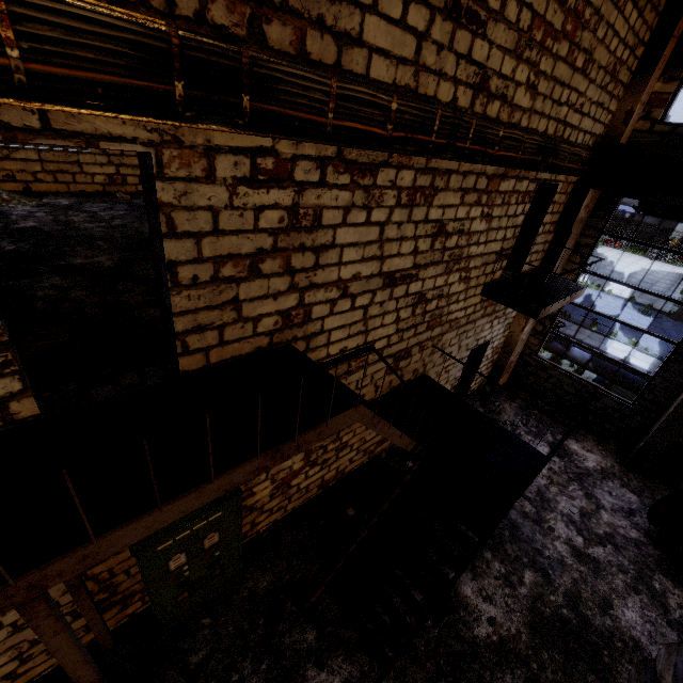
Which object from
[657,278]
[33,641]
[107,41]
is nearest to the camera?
[107,41]

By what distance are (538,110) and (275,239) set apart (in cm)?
550

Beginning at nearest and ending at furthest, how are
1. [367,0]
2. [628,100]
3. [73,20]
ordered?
1. [73,20]
2. [367,0]
3. [628,100]

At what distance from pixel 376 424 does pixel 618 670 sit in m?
6.13

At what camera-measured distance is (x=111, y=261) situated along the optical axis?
19.9 feet

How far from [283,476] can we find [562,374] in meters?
9.46

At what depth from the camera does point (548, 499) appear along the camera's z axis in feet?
27.3

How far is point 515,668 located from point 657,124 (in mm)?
11614

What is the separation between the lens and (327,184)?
152 inches

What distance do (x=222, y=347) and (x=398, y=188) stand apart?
311 cm

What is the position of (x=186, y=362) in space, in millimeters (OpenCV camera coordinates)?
(-1715, 230, 3771)

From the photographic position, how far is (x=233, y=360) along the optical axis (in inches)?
165

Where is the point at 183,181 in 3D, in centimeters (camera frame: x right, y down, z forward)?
(-135, -136, 290)

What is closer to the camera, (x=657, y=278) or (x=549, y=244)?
(x=549, y=244)

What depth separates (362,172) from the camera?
4.09m

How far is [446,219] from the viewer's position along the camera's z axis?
5.71m

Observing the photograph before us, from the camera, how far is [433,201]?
525 cm

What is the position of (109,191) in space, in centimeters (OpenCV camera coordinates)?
(-686, -443, 1009)

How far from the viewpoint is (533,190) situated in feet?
23.9

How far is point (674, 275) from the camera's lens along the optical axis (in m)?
32.8

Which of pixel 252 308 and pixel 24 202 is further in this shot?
pixel 24 202

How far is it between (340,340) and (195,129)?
11.1 feet
